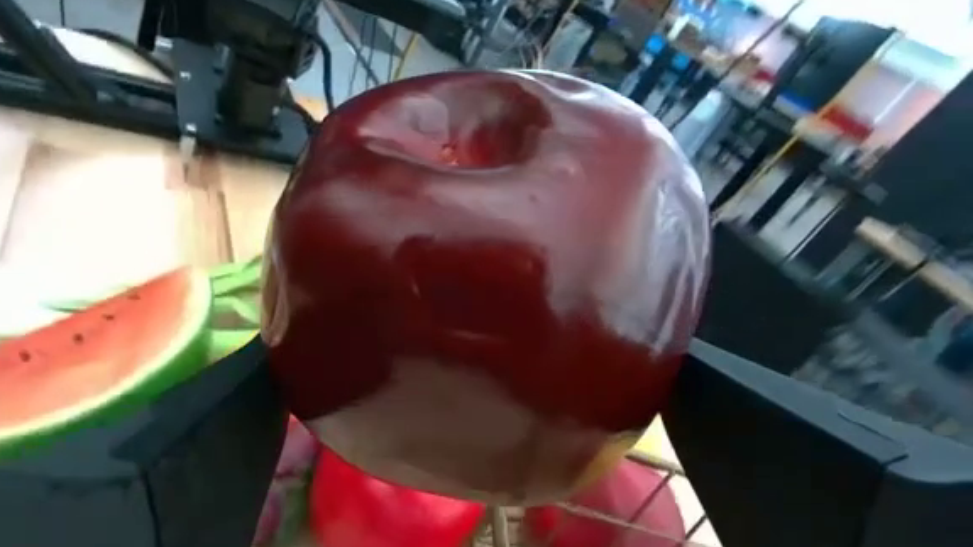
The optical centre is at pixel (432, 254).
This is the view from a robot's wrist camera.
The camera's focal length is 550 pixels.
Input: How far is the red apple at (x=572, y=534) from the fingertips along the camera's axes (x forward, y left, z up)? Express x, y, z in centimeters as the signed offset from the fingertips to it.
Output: (15.2, -5.8, -11.4)
